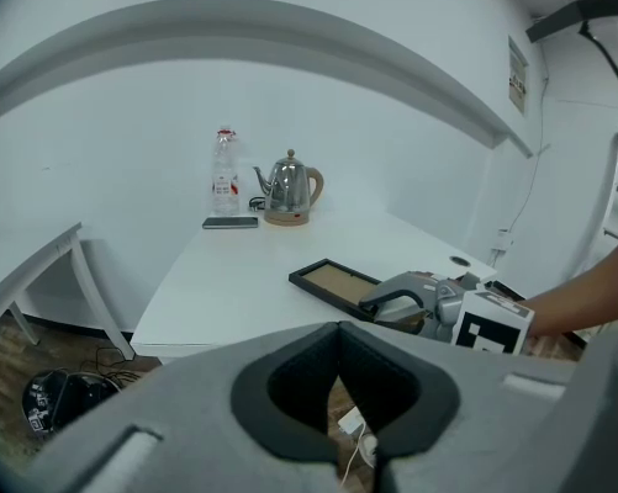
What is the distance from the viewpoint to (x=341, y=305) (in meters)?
0.28

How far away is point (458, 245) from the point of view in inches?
43.90

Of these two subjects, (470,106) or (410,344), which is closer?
(410,344)

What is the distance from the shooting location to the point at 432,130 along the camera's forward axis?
69.8cm

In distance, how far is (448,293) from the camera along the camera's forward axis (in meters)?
0.15

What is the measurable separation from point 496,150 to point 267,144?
146.3cm

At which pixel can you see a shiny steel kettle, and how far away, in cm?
(291, 185), 58.8 cm

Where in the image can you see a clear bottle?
(226,170)

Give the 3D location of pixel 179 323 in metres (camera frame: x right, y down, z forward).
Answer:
(-0.193, 0.113, 0.245)

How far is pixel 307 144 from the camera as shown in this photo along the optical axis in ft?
2.18

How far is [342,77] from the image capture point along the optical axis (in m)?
0.55

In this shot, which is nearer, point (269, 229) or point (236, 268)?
point (236, 268)

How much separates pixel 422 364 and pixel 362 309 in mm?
213

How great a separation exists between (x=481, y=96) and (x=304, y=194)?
39.05 inches

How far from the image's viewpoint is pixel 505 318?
91 mm

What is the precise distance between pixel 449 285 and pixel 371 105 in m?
0.78

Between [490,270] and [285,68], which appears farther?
[285,68]

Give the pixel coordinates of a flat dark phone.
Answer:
(231, 222)

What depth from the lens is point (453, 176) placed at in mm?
845

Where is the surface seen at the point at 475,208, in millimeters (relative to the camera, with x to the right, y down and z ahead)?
(1174, -263, 992)
